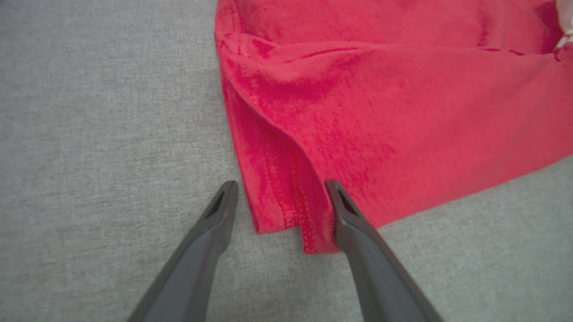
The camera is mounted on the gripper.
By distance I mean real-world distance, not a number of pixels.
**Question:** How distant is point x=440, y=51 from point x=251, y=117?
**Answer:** 12.0 cm

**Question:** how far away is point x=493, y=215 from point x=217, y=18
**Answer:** 20.7 cm

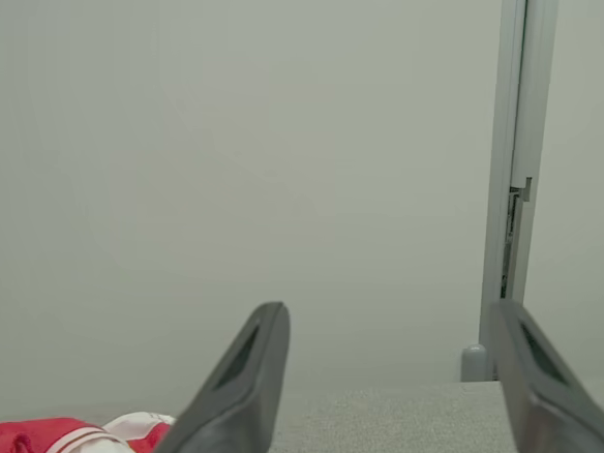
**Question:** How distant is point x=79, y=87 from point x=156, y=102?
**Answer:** 9.5 cm

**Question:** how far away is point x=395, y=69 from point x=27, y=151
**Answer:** 48.6 cm

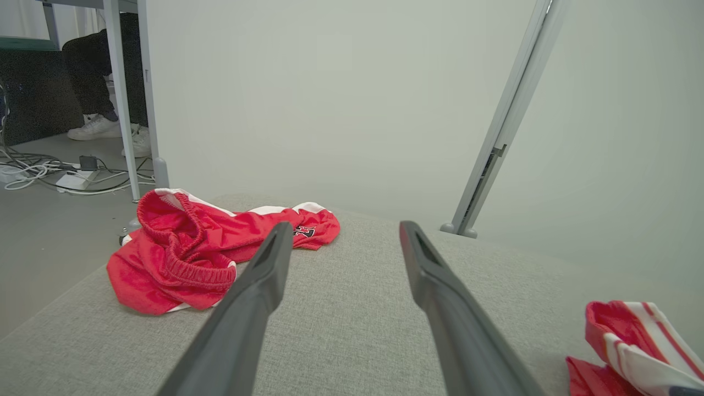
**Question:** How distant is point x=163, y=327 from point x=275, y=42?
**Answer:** 70.4 cm

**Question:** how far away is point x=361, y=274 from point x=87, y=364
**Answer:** 25.4 cm

